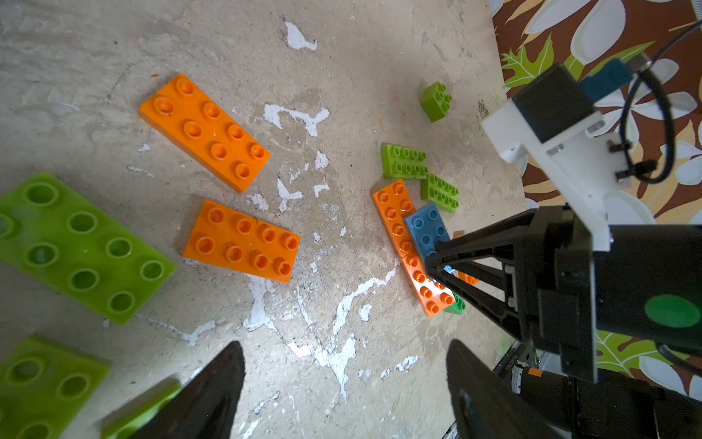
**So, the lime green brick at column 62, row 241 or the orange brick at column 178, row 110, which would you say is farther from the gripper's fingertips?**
The orange brick.

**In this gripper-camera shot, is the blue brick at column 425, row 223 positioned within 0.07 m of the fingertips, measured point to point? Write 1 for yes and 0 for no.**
0

